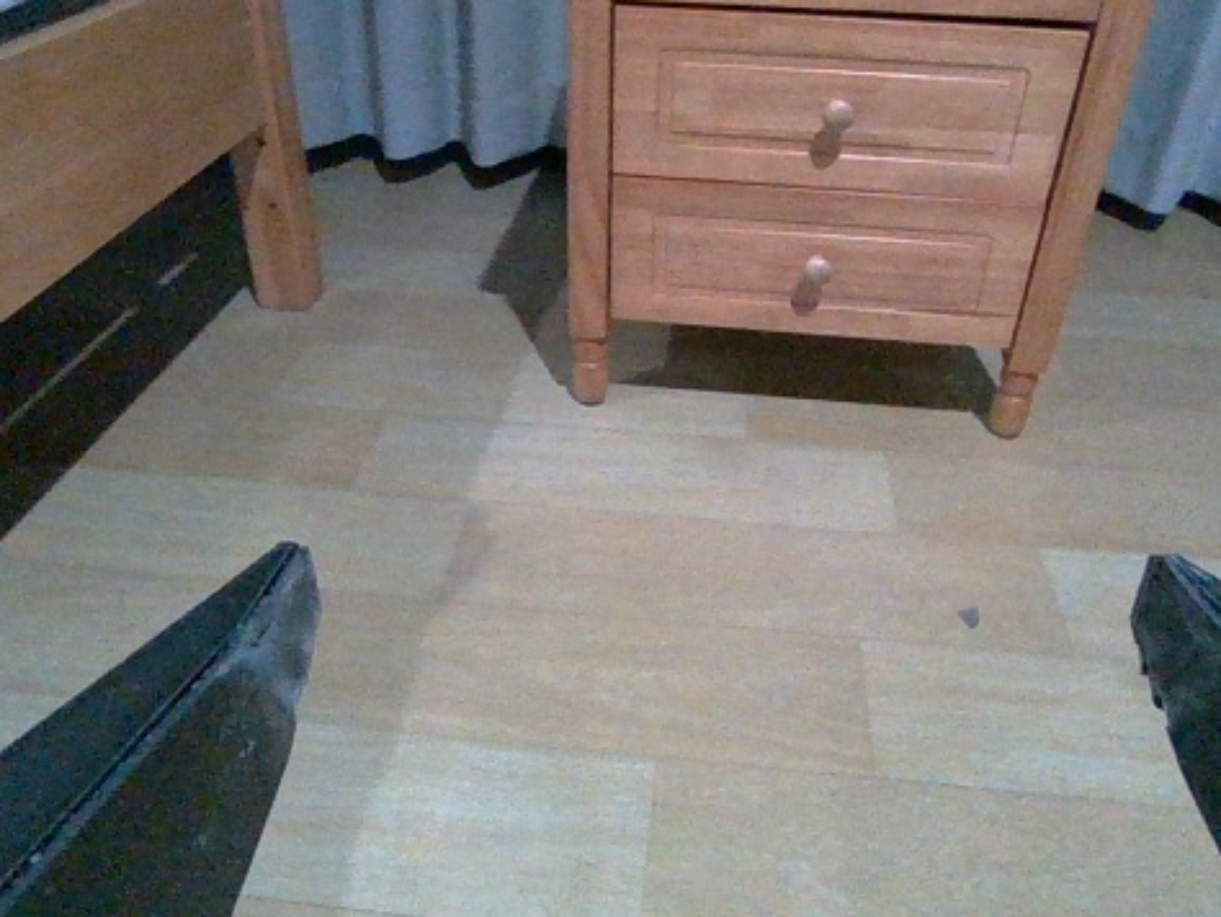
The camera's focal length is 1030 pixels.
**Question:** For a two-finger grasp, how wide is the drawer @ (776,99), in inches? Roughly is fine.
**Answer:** 5 in

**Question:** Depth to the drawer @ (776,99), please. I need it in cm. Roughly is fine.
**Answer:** 83 cm

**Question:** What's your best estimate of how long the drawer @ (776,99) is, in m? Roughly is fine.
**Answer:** 0.36 m

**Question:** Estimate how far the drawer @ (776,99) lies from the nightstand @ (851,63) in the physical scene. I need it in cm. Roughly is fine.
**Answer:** 6 cm

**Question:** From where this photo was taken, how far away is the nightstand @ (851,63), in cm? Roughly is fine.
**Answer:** 81 cm

